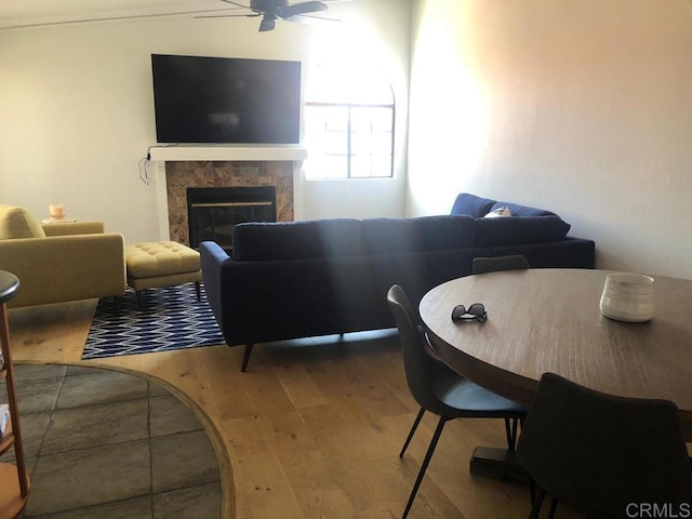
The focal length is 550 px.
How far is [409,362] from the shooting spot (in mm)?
1841

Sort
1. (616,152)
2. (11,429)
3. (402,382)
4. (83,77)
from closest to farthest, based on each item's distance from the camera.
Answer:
(11,429) < (402,382) < (616,152) < (83,77)

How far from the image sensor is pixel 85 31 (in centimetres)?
596

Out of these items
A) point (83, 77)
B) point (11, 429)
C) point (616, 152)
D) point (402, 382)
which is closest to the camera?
point (11, 429)

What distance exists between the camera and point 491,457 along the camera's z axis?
7.41ft

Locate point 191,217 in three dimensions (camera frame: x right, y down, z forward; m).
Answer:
(-1.84, -0.50, 6.57)

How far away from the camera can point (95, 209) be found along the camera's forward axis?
20.6 feet

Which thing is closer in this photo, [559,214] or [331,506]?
[331,506]

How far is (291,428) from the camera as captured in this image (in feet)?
8.59

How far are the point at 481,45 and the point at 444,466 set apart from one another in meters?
4.37

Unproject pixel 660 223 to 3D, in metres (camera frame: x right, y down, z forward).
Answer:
(2.07, -0.24, 3.63)

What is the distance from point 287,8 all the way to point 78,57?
2.84 meters

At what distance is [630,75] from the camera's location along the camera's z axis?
3783mm

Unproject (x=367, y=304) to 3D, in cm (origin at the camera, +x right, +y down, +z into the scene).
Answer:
(13, 28, 339)

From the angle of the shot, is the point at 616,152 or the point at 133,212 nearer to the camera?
the point at 616,152

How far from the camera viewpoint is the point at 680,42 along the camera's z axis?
341cm

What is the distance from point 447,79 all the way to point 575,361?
531 centimetres

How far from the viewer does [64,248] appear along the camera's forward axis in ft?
13.1

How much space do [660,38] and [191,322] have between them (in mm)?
3770

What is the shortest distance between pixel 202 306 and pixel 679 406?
13.1 ft

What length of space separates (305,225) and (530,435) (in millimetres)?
2088

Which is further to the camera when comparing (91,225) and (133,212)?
(133,212)

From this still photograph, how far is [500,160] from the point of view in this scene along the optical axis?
5.27m
